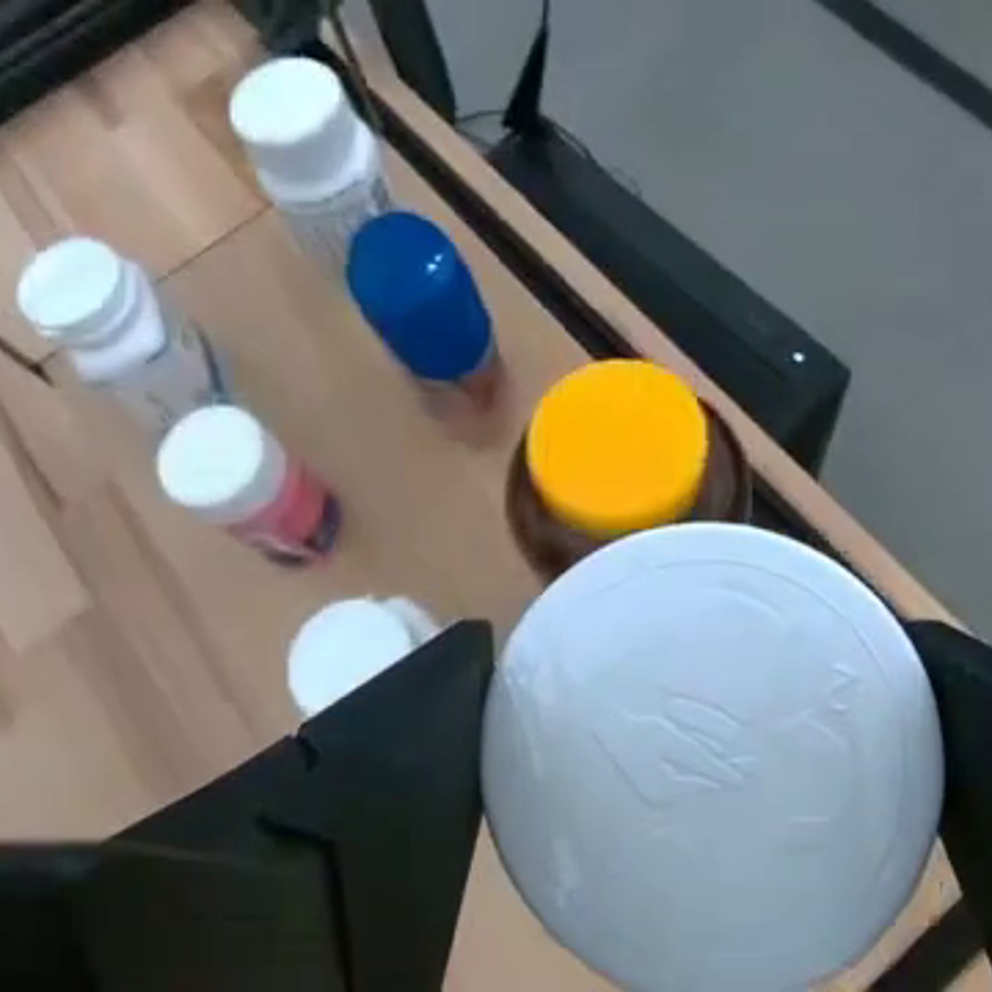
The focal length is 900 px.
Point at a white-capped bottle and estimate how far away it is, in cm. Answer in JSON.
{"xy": [95, 307], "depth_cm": 32.6}
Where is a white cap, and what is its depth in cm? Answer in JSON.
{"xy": [224, 464], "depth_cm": 30.5}
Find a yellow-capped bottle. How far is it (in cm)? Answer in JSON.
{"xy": [626, 467], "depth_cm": 23.2}
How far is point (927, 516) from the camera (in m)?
1.269
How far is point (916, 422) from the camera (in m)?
1.320
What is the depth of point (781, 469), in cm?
40.9
